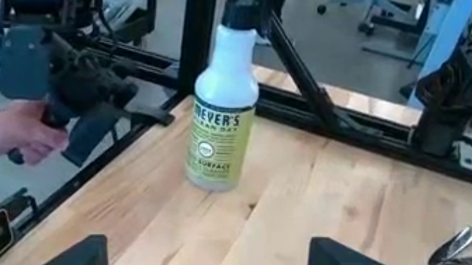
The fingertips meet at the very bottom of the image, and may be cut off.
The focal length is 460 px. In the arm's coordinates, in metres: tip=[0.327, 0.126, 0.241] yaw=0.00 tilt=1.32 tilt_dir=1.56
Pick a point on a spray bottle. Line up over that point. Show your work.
Spray bottle: at (225, 97)
Where the gripper would land: below the image
Error right in the image ~ 0.054 m
Error up in the image ~ 0.354 m
Image right, in the arm's axes = (cos(yaw), sin(yaw)) = (cos(0.00), sin(0.00)) = (1.000, 0.000)
Image up, in the arm's axes = (-sin(yaw), cos(yaw)) = (0.000, 1.000)
Move = error right * image right + error up * image up = 0.054 * (1.000, 0.000) + 0.354 * (0.000, 1.000) = (0.054, 0.354) m
Goal = tip + move = (0.327, 0.126) + (0.054, 0.354) = (0.381, 0.480) m
Distance to move = sqrt(0.054**2 + 0.354**2) = 0.358 m
Lined up before moving (within 0.02 m)? 0.358 >= 0.02, so no
